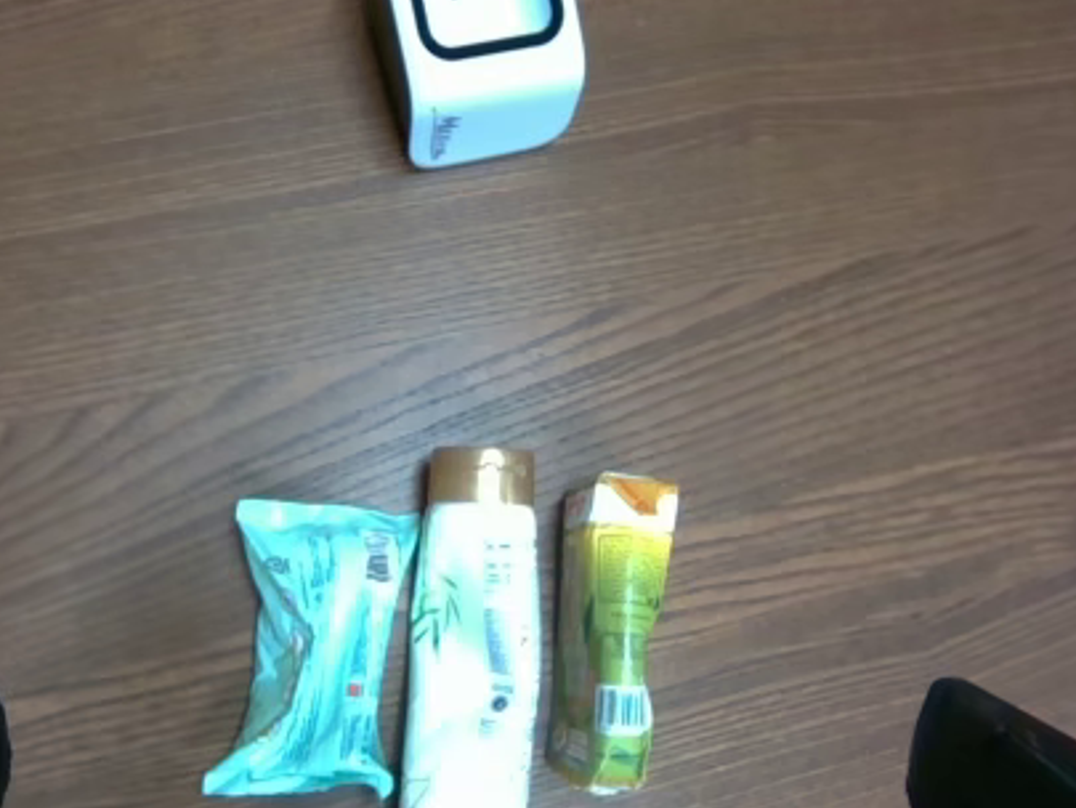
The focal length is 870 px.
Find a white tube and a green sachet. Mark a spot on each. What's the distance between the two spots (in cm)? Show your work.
White tube: at (474, 673), depth ≈ 36.8 cm
Green sachet: at (615, 636), depth ≈ 36.4 cm
Offset across the image ≈ 6.2 cm
Depth offset = 36.8 - 36.4 = 0.4 cm
Straight-line distance = √(offset across the image² + depth offset²) = √(6.2² + 0.4²) = 6.2 cm
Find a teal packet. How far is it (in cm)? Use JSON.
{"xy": [309, 647], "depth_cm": 37.4}
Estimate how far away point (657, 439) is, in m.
0.45
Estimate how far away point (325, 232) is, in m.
0.44
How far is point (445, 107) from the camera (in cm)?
40.9
